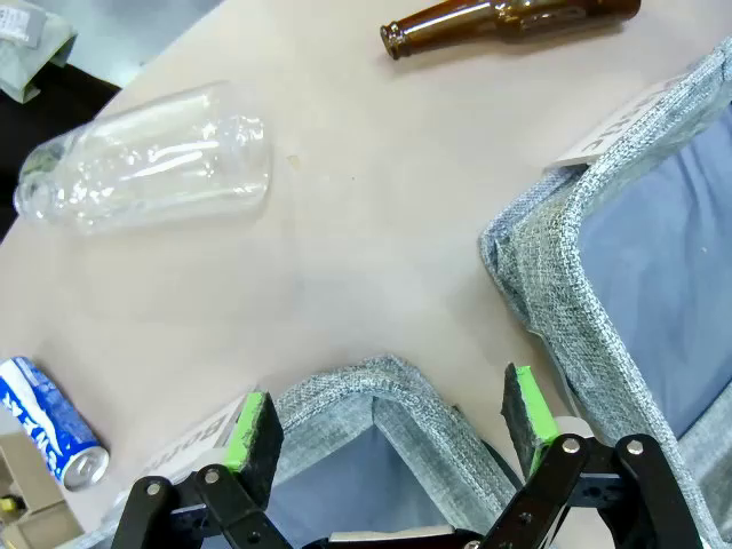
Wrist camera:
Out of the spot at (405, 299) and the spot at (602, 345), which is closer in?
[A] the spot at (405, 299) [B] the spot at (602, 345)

[B]

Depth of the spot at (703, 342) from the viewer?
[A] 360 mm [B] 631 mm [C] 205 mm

[C]

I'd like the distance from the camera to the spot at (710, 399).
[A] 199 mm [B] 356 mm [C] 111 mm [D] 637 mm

[A]

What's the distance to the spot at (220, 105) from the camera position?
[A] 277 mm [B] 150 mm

[A]

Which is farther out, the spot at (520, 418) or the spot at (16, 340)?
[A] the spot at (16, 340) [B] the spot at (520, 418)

[A]

